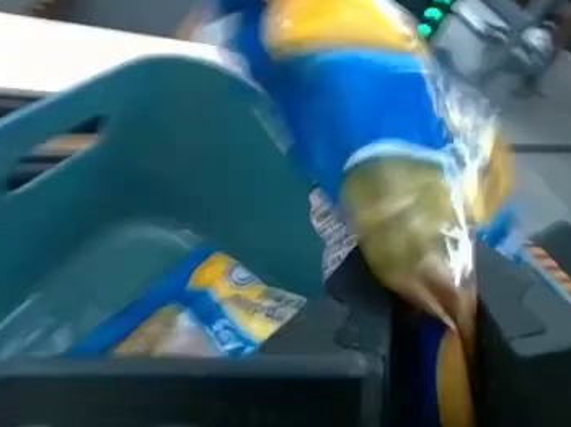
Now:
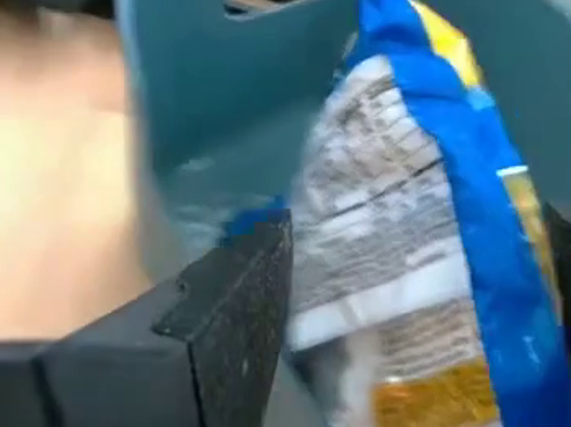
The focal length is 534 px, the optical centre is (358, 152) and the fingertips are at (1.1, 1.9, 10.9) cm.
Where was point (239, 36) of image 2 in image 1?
[25, 202]
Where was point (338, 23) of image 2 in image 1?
[121, 158]
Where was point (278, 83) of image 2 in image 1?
[76, 221]
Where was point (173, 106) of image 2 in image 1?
out of view
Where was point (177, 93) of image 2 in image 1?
out of view
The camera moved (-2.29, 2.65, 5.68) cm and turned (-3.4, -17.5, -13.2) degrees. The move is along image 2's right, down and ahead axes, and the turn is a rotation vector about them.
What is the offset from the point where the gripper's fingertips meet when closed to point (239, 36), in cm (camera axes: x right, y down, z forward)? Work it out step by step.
In image 1: (25, 202)
Lens distortion: small
Corrected for the turn = (25, 202) rotated by (3.4, 17.5, 13.2) degrees = (221, 116)
Shift in y = 116 - 36 = 80 px
Pixels from centre = 116 - 152 = -36 px
Depth = (focal length · move down - pixels from centre · move ahead) / shift = (534 · 2.65 - (-36) · 5.68) / 80 = (1415.1 - (-204.48)) / 80 = 1619.58 / 80 = 20.2 cm
Right of the camera = (x - centre x) · depth / focal length = (239 - 358) · 20.2 / 534 = -4.5 cm
Down from the camera = (y - centre y) · depth / focal length = (36 - 152) · 20.2 / 534 = -4.4 cm
Offset = (right, down, depth) - fingertips = (-4.5, -4.4, 20.2) - (1.1, 1.9, 10.9) = (-5.6, -6.3, 9.3) cm
Between the fingers? no
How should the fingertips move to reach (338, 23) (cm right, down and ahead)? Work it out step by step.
In image 1: (121, 158)
Lens distortion: small
Corrected for the turn = (121, 158) rotated by (3.4, 17.5, 13.2) degrees = (304, 95)
Shift in y = 95 - 23 = 72 px
Pixels from centre = 95 - 152 = -57 px
Depth = (focal length · move down - pixels from centre · move ahead) / shift = (534 · 2.65 - (-57) · 5.68) / 72 = (1415.1 - (-323.76)) / 72 = 1738.86 / 72 = 24.2 cm
Right of the camera = (x - centre x) · depth / focal length = (338 - 358) · 24.2 / 534 = -0.9 cm
Down from the camera = (y - centre y) · depth / focal length = (23 - 152) · 24.2 / 534 = -5.8 cm
Offset = (right, down, depth) - fingertips = (-0.9, -5.8, 24.2) - (1.1, 1.9, 10.9) = (-2.0, -7.7, 13.3) cm
Between the fingers? no
